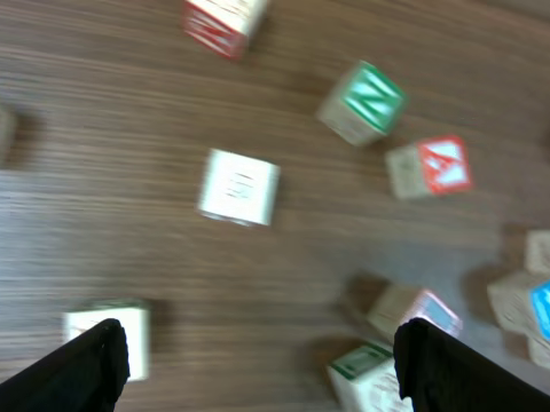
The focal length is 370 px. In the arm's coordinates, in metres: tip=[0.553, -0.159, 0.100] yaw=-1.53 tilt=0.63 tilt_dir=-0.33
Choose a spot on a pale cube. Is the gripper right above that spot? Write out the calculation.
Pale cube: pixel (138, 343)
Where the gripper would land: (213, 293)
Gap right in the picture ≈ -0.036 m
Gap up in the picture ≈ -0.018 m
Picture right, in the arm's axes = (cos(yaw), sin(yaw)) = (cos(-1.53), sin(-1.53)) = (0.041, -0.999)
Picture up, in the arm's axes = (-sin(yaw), cos(yaw)) = (0.999, 0.041)
Move = gap right × picture right + gap up × picture up = -0.036 × (0.041, -0.999) + (-0.018) × (0.999, 0.041) = (-0.019, 0.035) m
Goal = tip + move = (0.553, -0.159) + (-0.019, 0.035) = (0.534, -0.124) m
Length of the move = √((-0.019)² + 0.035²) = 0.040 m
Lined up (within 0.02 m)? 0.040 ≥ 0.02, so no
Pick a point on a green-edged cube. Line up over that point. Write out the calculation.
Green-edged cube: pixel (364, 372)
Where the gripper would land: (213, 293)
Gap right in the picture ≈ 0.075 m
Gap up in the picture ≈ -0.037 m
Picture right, in the arm's axes = (cos(yaw), sin(yaw)) = (cos(-1.53), sin(-1.53)) = (0.041, -0.999)
Picture up, in the arm's axes = (-sin(yaw), cos(yaw)) = (0.999, 0.041)
Move = gap right × picture right + gap up × picture up = 0.075 × (0.041, -0.999) + (-0.037) × (0.999, 0.041) = (-0.034, -0.076) m
Goal = tip + move = (0.553, -0.159) + (-0.034, -0.076) = (0.519, -0.235) m
Length of the move = √((-0.034)² + (-0.076)²) = 0.083 m
Lined up already (within 0.02 m)? 0.083 ≥ 0.02, so no
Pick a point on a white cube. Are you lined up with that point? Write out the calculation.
White cube: pixel (240, 187)
Where the gripper would land: (213, 293)
Gap right in the picture ≈ 0.007 m
Gap up in the picture ≈ 0.054 m
Picture right, in the arm's axes = (cos(yaw), sin(yaw)) = (cos(-1.53), sin(-1.53)) = (0.041, -0.999)
Picture up, in the arm's axes = (-sin(yaw), cos(yaw)) = (0.999, 0.041)
Move = gap right × picture right + gap up × picture up = 0.007 × (0.041, -0.999) + 0.054 × (0.999, 0.041) = (0.054, -0.005) m
Goal = tip + move = (0.553, -0.159) + (0.054, -0.005) = (0.607, -0.164) m
Length of the move = √(0.054² + (-0.005)²) = 0.054 m
Lined up (within 0.02 m)? 0.054 ≥ 0.02, so no
